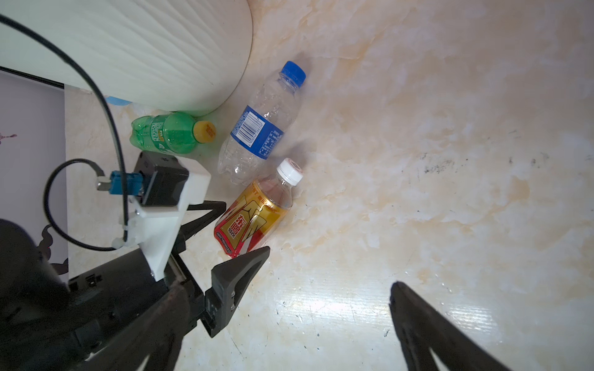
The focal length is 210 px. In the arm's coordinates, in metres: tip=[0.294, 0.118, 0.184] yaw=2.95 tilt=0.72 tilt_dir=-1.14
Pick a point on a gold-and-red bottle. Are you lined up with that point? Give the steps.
Gold-and-red bottle: pixel (254, 218)
Going straight down, the gripper lands at: (351, 234)
Offset right in the picture ≈ -0.100 m
Offset up in the picture ≈ 0.018 m
Picture right, in the arm's axes = (cos(yaw), sin(yaw)) = (cos(2.95), sin(2.95)) = (-0.982, 0.190)
Picture up, in the arm's axes = (-sin(yaw), cos(yaw)) = (-0.190, -0.982)
Move = offset right × picture right + offset up × picture up = -0.100 × (-0.982, 0.190) + 0.018 × (-0.190, -0.982) = (0.095, -0.037) m
New position = tip + move = (0.294, 0.118) + (0.095, -0.037) = (0.389, 0.081) m
Length of the move = √(0.095² + (-0.037)²) = 0.102 m
Lined up (within 0.02 m)? 0.102 ≥ 0.02, so no
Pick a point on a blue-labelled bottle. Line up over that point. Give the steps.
Blue-labelled bottle: pixel (257, 135)
Going straight down, the gripper lands at: (351, 234)
Offset right in the picture ≈ -0.100 m
Offset up in the picture ≈ 0.112 m
Picture right, in the arm's axes = (cos(yaw), sin(yaw)) = (cos(2.95), sin(2.95)) = (-0.982, 0.190)
Picture up, in the arm's axes = (-sin(yaw), cos(yaw)) = (-0.190, -0.982)
Move = offset right × picture right + offset up × picture up = -0.100 × (-0.982, 0.190) + 0.112 × (-0.190, -0.982) = (0.077, -0.129) m
New position = tip + move = (0.294, 0.118) + (0.077, -0.129) = (0.371, -0.011) m
Length of the move = √(0.077² + (-0.129)²) = 0.150 m
Lined up before moving (within 0.02 m)? 0.150 ≥ 0.02, so no
